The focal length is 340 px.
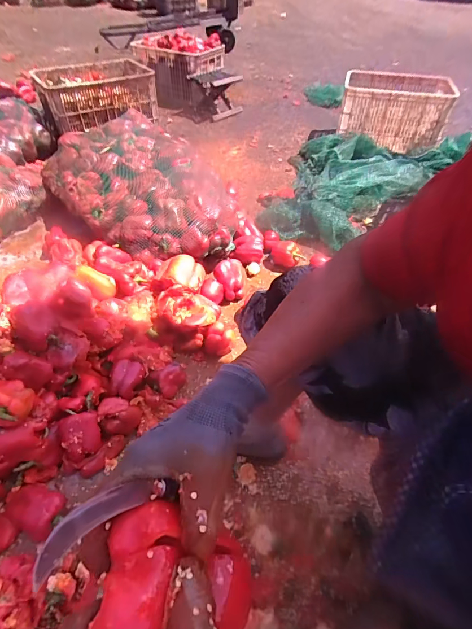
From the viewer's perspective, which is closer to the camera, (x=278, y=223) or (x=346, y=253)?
(x=346, y=253)

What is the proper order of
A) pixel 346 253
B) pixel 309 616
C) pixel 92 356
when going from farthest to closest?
pixel 92 356
pixel 309 616
pixel 346 253

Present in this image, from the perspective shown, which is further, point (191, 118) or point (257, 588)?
point (191, 118)

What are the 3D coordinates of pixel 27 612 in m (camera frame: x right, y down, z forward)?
(-0.331, 0.474, 0.544)

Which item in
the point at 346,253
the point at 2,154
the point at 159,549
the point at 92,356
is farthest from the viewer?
the point at 2,154

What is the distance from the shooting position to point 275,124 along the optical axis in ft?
7.217

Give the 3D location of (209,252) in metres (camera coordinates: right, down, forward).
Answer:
(-0.083, -0.197, 1.080)

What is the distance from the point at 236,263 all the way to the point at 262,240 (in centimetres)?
17.2

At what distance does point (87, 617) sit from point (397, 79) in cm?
242.1

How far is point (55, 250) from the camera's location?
3.598 ft

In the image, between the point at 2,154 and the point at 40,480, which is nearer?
the point at 40,480

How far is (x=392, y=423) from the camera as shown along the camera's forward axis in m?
0.405

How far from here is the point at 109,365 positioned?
0.822 metres

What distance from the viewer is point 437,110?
1.713 meters

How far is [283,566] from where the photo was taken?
0.611m

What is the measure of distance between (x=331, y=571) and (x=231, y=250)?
869 mm

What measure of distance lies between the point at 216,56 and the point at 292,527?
2774 mm

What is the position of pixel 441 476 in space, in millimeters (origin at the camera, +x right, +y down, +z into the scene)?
(210, 165, 349)

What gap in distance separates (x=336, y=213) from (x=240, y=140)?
1065 mm

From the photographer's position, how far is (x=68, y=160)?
3.958ft

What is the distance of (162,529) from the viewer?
0.224 metres

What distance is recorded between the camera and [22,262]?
117.1 centimetres

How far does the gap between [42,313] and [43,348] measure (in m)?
0.079
